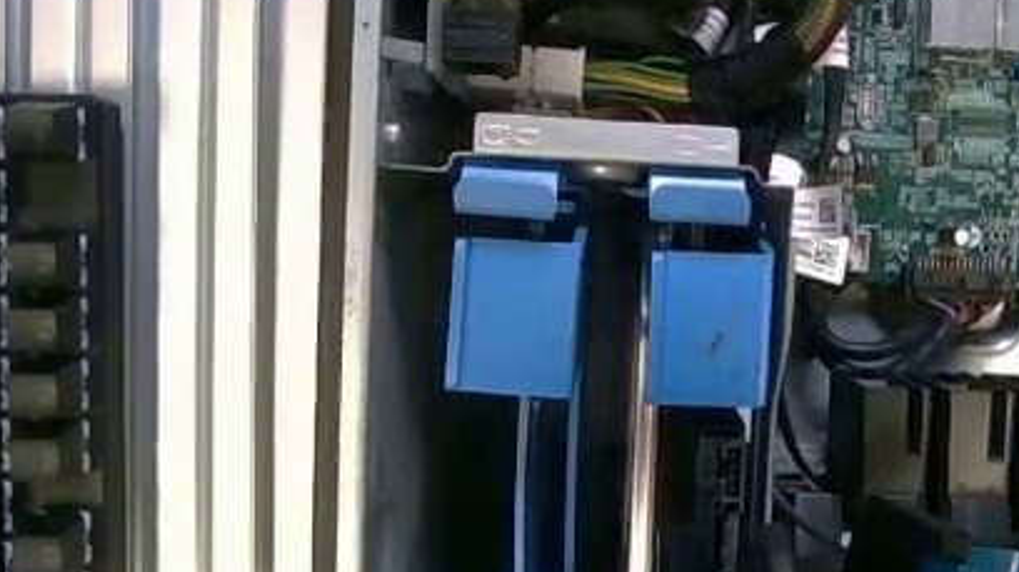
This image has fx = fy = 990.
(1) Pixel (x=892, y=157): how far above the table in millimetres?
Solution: It's 16 mm up.
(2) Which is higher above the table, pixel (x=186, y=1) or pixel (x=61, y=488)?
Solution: It's pixel (x=61, y=488).
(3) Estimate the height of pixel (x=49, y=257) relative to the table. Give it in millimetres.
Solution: Its height is 37 mm.
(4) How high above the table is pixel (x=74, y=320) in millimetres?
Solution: It's 31 mm up.
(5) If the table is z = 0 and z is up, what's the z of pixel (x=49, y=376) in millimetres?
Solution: It's 38 mm up.
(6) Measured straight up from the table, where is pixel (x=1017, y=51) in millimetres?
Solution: It's 24 mm up.
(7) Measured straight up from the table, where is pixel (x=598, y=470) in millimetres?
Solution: It's 120 mm up.
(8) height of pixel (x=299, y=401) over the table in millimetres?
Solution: Its height is 0 mm.
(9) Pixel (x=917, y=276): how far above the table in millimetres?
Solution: Its height is 22 mm.
